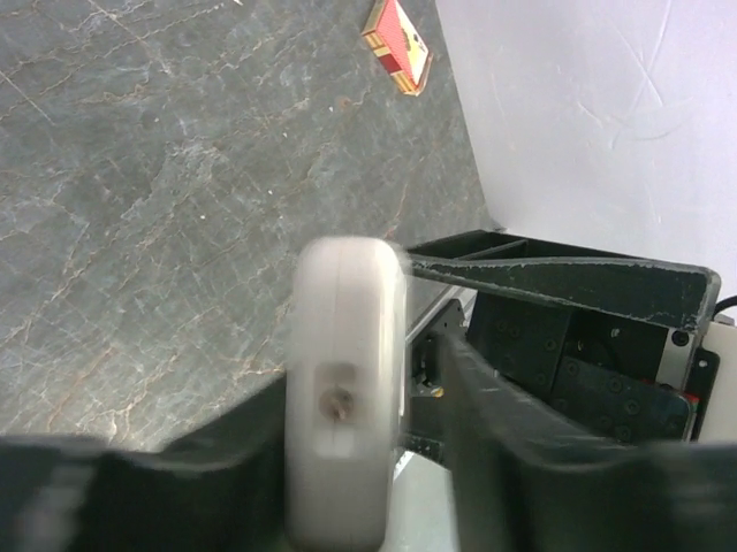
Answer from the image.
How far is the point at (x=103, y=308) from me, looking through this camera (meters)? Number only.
0.331
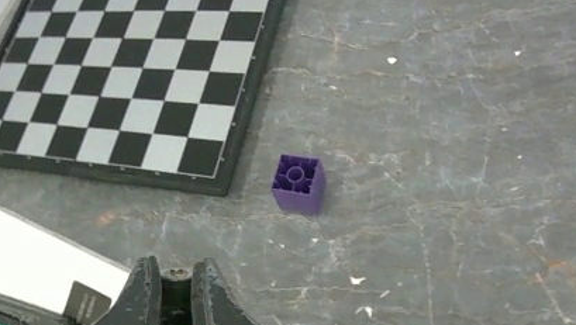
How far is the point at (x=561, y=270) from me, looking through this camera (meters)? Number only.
0.449
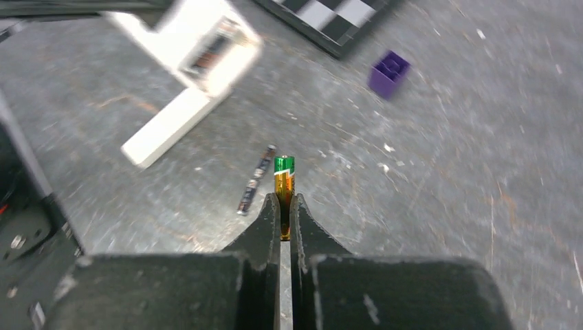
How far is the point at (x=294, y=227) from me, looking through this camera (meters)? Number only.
0.100
